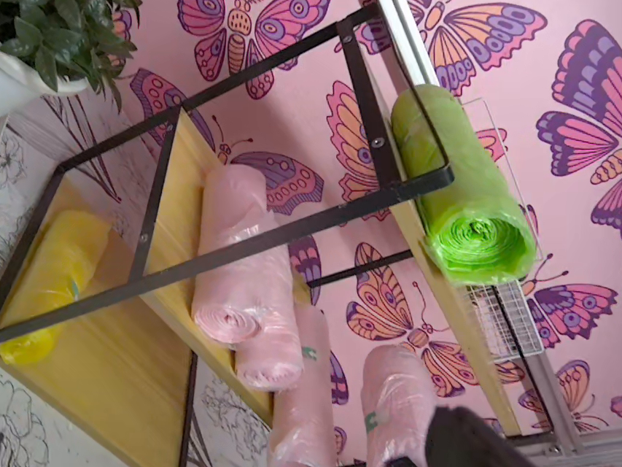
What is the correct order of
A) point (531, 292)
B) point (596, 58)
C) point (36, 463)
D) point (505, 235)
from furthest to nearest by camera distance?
point (531, 292) > point (596, 58) > point (36, 463) > point (505, 235)

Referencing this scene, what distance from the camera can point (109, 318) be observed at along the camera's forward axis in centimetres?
50.9

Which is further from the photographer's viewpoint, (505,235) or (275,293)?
(275,293)

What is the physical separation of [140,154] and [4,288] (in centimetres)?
33.4

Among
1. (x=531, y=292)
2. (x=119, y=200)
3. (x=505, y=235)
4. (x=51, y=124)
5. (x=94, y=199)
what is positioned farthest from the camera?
(x=531, y=292)

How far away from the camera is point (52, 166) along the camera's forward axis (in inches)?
19.56

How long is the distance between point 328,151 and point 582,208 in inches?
14.94

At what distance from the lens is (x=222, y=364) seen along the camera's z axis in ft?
1.250

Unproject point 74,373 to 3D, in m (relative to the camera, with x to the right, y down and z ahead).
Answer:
(-0.222, 0.121, 0.445)

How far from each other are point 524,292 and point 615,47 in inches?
14.85

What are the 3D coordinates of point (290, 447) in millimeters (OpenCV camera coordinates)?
(-20, 144, 389)

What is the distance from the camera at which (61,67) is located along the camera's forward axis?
32.8 centimetres

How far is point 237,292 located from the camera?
1.130ft

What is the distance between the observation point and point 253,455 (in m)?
0.749

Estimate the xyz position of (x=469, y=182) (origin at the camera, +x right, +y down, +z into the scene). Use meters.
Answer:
(0.085, -0.029, 0.297)

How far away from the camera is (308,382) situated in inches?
17.06

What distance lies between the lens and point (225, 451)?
682 mm

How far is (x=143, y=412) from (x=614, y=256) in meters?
0.728

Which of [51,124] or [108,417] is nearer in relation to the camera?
[108,417]

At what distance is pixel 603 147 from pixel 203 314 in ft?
2.142

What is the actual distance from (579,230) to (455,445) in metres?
0.816

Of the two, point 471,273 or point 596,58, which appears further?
point 596,58

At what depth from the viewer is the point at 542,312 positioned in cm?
92.4
